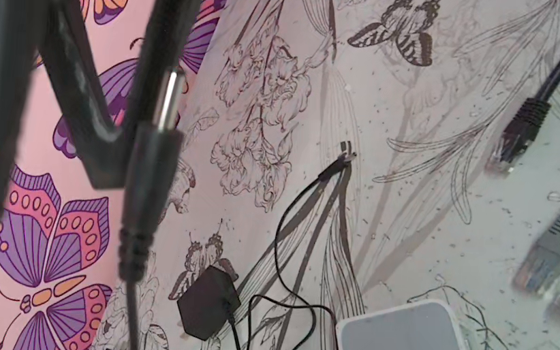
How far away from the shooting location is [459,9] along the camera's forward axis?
394 mm

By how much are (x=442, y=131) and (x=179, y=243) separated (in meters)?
0.278

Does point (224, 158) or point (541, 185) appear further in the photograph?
point (224, 158)

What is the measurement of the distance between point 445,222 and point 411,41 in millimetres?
148

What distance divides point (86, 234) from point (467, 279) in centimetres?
41.2

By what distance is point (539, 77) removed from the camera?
0.337 m

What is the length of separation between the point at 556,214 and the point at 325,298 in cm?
14.3

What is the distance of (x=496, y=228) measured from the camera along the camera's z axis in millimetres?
317

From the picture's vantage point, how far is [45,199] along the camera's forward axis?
51.0 centimetres

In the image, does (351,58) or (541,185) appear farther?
(351,58)

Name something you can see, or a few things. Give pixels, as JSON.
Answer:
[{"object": "thin black cord", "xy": [131, 308]}, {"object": "plug", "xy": [148, 158]}]

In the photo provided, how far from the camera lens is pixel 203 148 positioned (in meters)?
0.552

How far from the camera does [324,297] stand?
36.7 centimetres

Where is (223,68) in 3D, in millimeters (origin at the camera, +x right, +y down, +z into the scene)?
(-75, -129, 594)

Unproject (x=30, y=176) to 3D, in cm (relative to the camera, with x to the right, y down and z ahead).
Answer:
(-29.5, 0.4, 49.7)

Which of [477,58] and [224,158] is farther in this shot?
[224,158]

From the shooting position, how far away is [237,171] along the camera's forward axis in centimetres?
49.0

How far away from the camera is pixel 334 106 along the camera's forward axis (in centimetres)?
43.8
